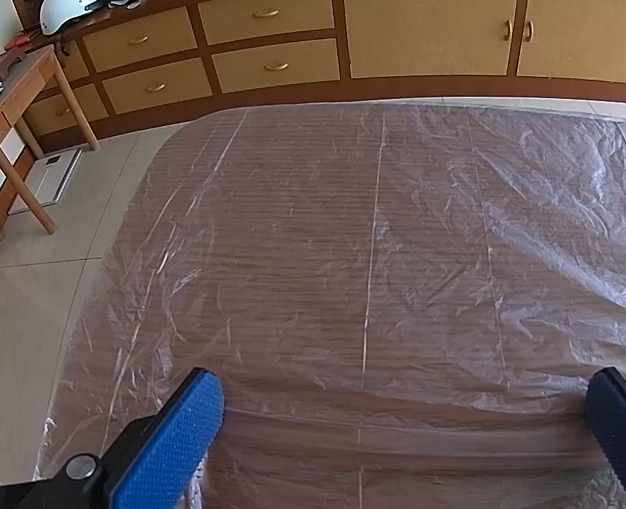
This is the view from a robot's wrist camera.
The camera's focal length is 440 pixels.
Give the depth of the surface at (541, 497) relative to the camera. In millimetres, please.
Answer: 86 mm
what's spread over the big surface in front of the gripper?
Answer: It's covered with a clear, wrinkled plastic sheet.
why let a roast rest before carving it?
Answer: Resting lets the juices settle so less runs out when you cut it.
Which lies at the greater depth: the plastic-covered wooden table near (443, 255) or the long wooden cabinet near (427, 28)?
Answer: The long wooden cabinet
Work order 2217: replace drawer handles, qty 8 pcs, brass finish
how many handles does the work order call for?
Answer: It calls for 8 pieces.
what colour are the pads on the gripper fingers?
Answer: The finger pads are blue.
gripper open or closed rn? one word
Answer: Open
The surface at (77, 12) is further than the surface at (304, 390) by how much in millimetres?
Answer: 1137 mm
